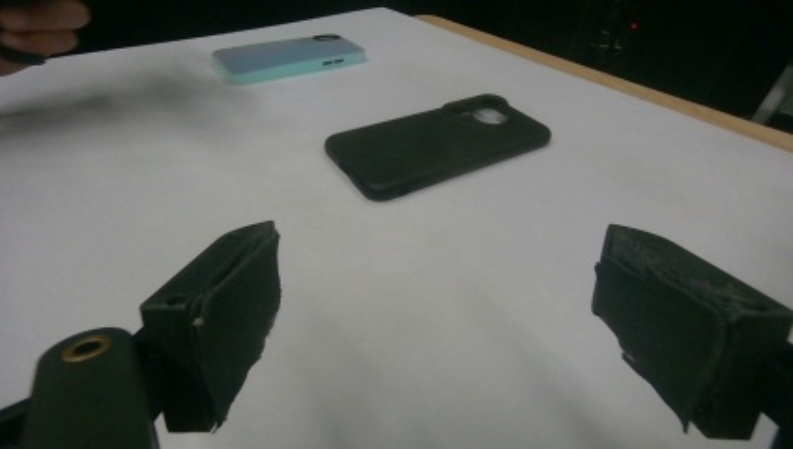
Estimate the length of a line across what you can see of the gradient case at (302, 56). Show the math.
Real size: about 14.3 cm
Endpoints: (221, 68), (360, 48)
Size in pixels = sqrt((360 - 221)^2 + (68 - 48)^2) = 140 px
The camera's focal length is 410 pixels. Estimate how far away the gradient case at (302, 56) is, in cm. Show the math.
Distance from the camera = focal length * real size / size in pixels = 410 * 14.3 / 140 = 41.9 cm
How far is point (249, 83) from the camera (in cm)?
38.5
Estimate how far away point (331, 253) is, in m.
0.22
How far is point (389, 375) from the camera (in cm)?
16.8
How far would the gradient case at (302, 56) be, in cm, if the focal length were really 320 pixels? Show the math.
Distance from the camera = focal length * real size / size in pixels = 320 * 14.3 / 140 = 32.7 cm
